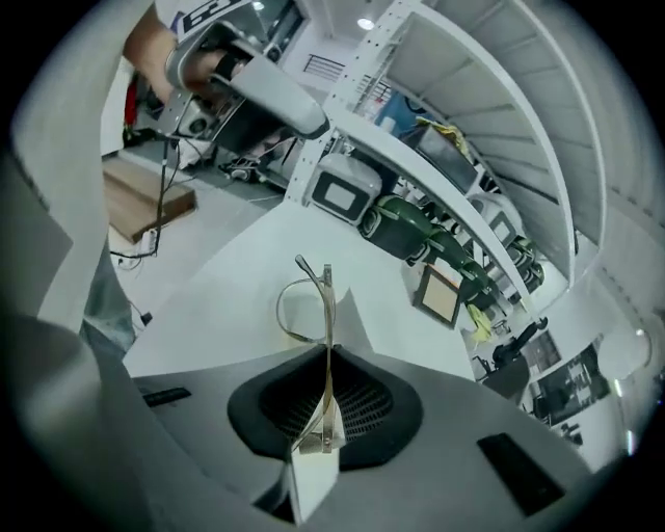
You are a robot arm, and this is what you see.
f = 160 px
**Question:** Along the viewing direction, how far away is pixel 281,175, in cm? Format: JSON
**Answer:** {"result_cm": 154.6}

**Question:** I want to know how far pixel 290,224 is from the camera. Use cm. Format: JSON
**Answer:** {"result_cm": 32.4}

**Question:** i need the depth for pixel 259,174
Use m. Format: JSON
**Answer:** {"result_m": 1.251}

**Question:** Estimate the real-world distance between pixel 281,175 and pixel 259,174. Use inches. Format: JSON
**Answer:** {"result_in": 13.8}

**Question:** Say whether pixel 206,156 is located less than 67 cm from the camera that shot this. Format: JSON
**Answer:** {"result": false}

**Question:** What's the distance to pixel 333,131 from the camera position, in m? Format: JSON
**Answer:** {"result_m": 0.319}

